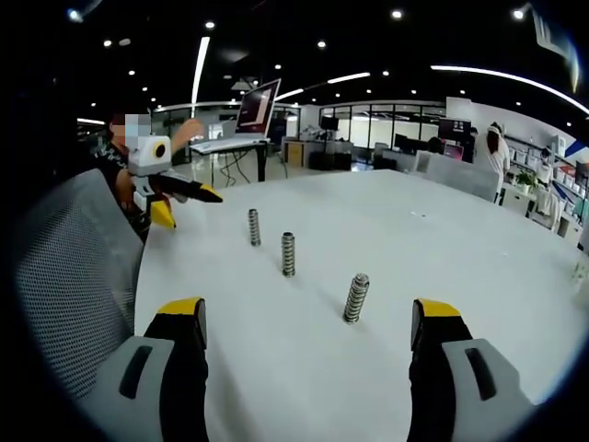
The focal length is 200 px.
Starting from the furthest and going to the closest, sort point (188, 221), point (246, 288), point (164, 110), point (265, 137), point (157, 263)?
1. point (164, 110)
2. point (265, 137)
3. point (188, 221)
4. point (157, 263)
5. point (246, 288)

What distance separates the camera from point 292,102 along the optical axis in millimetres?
5092

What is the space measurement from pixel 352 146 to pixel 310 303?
216.24 inches

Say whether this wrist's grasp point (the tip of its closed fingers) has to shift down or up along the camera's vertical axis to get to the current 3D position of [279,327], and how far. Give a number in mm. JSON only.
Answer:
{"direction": "down", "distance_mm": 43}

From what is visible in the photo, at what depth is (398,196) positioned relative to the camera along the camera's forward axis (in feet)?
1.944

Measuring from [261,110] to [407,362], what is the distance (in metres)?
0.821

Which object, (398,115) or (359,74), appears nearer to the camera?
(359,74)

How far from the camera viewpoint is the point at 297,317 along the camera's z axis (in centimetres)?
17.9

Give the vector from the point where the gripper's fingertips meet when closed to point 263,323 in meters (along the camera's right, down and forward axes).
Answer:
(-0.042, 0.042, 0.044)

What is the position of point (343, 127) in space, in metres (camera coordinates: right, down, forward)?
(1.257, -2.735, 5.355)

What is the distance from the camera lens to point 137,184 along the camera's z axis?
221 mm

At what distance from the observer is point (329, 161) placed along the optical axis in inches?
190.80

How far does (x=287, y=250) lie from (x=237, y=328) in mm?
105

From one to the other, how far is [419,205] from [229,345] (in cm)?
58.8

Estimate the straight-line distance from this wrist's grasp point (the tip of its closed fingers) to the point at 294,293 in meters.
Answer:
0.090

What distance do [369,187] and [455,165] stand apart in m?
0.631

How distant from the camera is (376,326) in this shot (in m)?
0.163

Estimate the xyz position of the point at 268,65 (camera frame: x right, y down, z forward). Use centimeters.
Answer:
(-77.7, -350.3, 343.4)

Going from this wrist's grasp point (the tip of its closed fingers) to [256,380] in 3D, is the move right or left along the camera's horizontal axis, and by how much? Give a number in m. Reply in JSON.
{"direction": "left", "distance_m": 0.040}

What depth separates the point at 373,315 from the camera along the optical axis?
177mm

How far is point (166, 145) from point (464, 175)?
3.988 feet

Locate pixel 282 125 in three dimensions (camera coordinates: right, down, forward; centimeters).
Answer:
(-55.4, -268.8, 521.3)

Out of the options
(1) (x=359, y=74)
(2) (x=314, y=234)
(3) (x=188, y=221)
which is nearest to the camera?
(2) (x=314, y=234)

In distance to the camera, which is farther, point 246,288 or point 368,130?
point 368,130

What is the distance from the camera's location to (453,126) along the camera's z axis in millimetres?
2366

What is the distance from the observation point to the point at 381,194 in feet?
1.974
